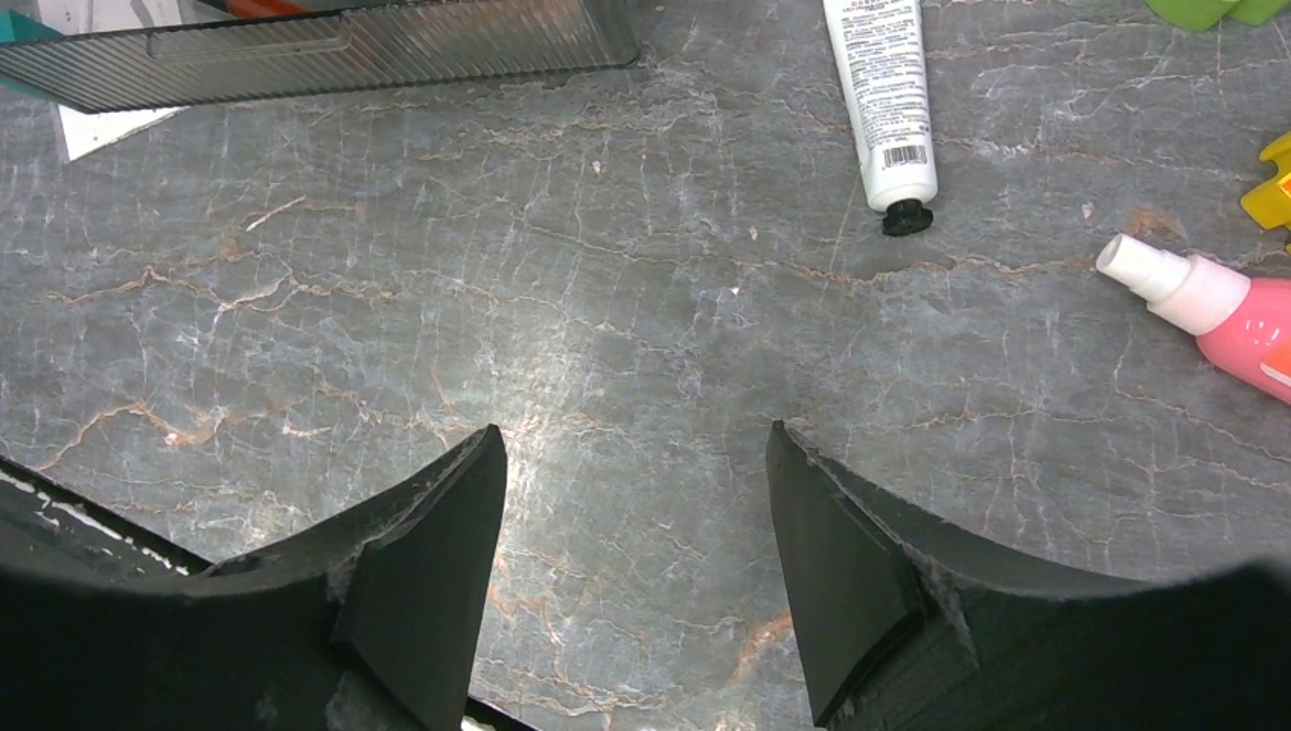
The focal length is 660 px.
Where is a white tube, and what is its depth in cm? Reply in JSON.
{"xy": [903, 153], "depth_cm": 23.5}
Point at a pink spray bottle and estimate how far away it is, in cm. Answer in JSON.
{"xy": [1230, 308], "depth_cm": 20.8}
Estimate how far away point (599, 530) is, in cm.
26.4
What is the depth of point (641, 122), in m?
0.278
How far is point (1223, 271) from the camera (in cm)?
21.0
